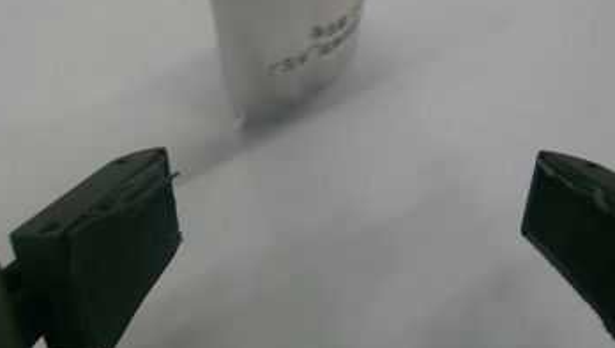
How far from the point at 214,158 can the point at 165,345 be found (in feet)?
0.221

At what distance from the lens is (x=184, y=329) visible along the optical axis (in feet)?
0.391

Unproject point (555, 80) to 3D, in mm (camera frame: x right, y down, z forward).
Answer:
(116, -44, 172)

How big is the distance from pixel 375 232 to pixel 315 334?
4.0cm

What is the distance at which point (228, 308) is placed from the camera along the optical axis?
0.401 ft

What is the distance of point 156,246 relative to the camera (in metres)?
0.085

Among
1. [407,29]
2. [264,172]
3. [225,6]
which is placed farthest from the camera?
[407,29]

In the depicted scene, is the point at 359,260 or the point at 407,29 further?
the point at 407,29

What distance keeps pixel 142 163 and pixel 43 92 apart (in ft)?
0.386

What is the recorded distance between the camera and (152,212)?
8.4 cm

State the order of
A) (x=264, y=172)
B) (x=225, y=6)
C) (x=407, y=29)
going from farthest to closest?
(x=407, y=29) > (x=264, y=172) > (x=225, y=6)

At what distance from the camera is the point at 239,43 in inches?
5.11

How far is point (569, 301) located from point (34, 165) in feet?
0.651

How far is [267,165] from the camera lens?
14.9cm

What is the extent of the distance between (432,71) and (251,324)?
0.432 ft

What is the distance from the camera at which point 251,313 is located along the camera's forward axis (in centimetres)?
12.1

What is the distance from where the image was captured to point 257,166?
0.487 feet

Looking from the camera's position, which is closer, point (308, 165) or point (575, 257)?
point (575, 257)

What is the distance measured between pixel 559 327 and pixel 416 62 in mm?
121

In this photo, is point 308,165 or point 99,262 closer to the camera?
point 99,262

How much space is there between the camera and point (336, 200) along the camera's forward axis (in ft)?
0.463

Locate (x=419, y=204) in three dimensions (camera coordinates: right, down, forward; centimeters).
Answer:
(4.2, 1.1, 14.0)

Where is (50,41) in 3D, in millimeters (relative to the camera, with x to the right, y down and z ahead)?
(-120, -62, 185)
